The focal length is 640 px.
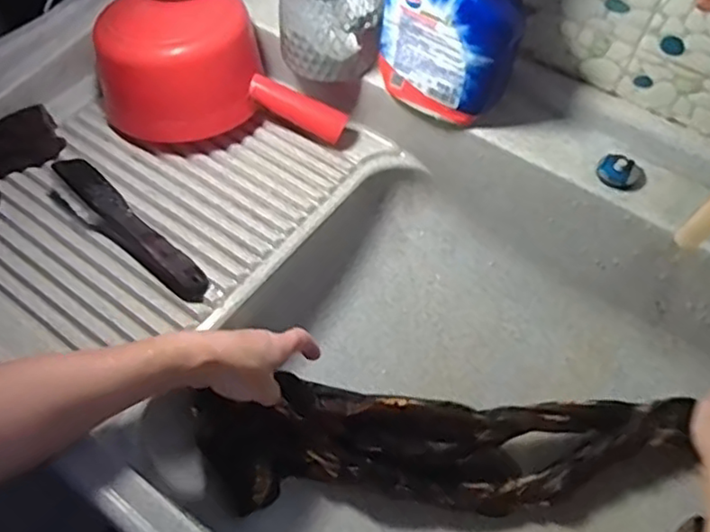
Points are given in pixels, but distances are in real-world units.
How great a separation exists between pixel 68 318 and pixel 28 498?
18.5cm

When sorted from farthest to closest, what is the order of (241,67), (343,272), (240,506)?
1. (343,272)
2. (241,67)
3. (240,506)

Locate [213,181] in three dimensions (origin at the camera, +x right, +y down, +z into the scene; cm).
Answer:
(-15.3, -9.1, 68.2)

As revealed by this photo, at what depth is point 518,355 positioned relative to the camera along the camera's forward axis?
74.7 cm

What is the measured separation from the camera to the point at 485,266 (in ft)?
2.483

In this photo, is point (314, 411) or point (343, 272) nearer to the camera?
point (314, 411)

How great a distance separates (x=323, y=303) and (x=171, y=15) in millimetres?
350

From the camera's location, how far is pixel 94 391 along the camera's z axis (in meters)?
0.437

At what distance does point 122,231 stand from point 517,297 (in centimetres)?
43.7

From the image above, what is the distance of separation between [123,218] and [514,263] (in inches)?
16.80

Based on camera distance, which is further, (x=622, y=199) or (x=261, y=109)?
(x=261, y=109)

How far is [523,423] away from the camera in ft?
2.144

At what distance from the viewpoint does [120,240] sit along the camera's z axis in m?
0.606

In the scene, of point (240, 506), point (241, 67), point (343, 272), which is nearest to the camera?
point (240, 506)

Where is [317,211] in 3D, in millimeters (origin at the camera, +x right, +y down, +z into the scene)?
(-40, -58, 677)

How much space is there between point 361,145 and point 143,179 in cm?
24.5

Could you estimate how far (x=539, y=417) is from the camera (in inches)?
25.77

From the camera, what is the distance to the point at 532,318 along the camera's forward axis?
0.743 meters

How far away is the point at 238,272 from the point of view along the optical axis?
62.2 cm

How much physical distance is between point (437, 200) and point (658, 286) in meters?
0.246

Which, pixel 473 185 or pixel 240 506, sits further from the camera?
pixel 473 185

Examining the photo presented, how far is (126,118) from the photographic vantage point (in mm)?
640

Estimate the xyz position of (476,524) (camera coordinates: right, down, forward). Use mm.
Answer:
(121, 262, 659)
